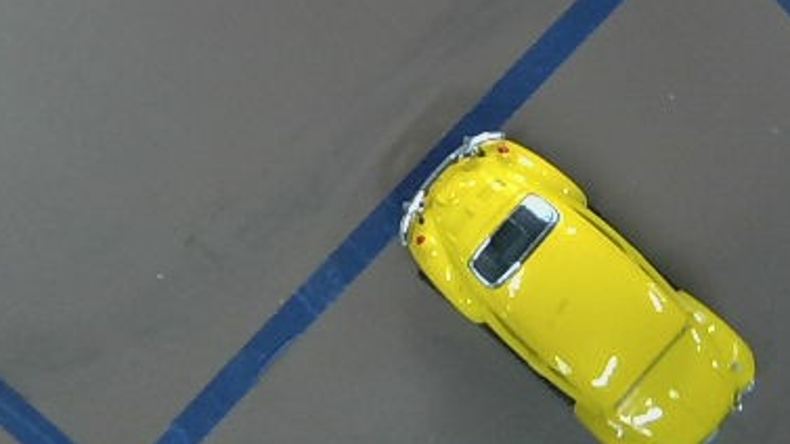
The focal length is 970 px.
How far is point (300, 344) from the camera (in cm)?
27.6
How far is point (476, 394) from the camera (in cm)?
28.2
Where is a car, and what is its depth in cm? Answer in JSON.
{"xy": [497, 229], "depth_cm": 24.9}
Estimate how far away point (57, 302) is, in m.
0.27
